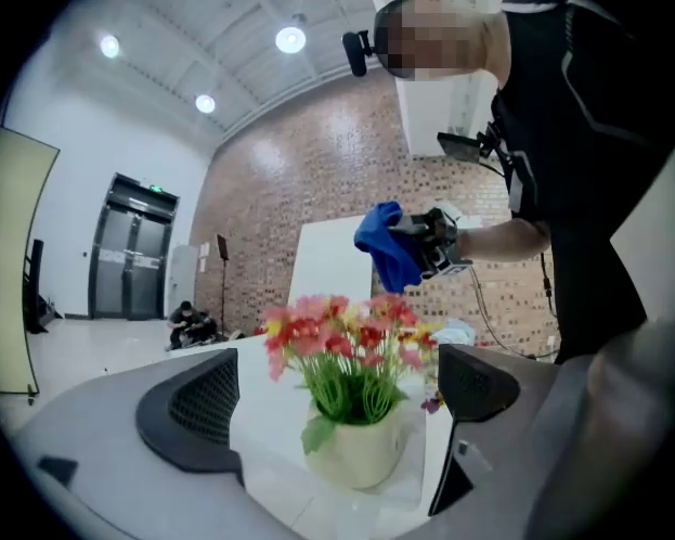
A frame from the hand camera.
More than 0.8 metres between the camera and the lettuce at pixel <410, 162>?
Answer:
I don't see the lettuce anywhere in the frame.
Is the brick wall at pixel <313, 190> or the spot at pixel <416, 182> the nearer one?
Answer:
The spot at pixel <416, 182> is closest.
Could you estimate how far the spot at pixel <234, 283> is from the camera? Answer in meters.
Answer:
I'd say 2.48 metres.
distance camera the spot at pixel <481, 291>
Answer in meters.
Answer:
About 1.21 metres.
